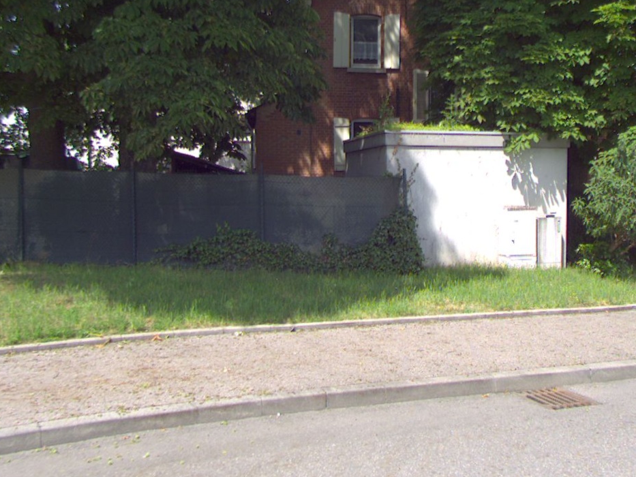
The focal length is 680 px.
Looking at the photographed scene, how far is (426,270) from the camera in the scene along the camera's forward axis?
10546 millimetres

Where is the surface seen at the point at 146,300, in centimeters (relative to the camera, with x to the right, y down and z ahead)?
(-192, 66, 756)

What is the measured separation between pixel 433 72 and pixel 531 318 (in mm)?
6931

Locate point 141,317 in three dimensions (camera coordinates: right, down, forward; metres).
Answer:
(-1.74, 0.75, 6.69)

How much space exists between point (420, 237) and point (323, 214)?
160cm

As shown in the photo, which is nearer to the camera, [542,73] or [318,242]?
[318,242]

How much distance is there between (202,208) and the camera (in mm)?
10653

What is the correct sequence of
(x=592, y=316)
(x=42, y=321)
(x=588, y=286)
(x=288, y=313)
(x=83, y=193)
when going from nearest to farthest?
(x=42, y=321) < (x=288, y=313) < (x=592, y=316) < (x=588, y=286) < (x=83, y=193)

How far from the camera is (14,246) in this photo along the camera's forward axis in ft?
35.1

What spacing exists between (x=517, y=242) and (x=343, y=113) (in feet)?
28.8

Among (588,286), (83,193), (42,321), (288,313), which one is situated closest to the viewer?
(42,321)

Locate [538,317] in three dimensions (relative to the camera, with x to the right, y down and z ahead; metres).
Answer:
(2.56, 0.88, 7.89)

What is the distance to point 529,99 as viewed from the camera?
1198 cm

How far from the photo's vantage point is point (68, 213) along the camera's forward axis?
1065cm

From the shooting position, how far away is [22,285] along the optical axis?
7.71 m

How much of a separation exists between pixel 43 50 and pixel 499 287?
6.89 m

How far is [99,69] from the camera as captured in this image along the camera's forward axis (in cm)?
980

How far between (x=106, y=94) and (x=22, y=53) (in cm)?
132

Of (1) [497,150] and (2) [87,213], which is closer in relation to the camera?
(2) [87,213]

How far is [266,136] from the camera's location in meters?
19.7

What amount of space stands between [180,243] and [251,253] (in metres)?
1.12

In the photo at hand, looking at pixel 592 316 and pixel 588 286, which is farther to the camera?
pixel 588 286

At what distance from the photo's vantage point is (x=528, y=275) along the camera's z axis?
34.3 feet
